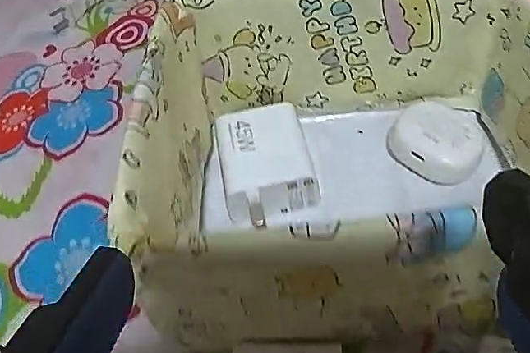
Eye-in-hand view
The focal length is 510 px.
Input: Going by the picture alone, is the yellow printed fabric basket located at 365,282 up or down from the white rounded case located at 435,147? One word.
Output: Down.
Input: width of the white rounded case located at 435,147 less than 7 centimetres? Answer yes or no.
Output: Yes.
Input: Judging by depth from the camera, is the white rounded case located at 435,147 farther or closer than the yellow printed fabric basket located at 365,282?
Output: Farther.
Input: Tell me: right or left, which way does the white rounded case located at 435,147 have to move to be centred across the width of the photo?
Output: Left.
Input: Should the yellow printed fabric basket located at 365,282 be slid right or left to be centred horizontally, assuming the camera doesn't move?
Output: Left.
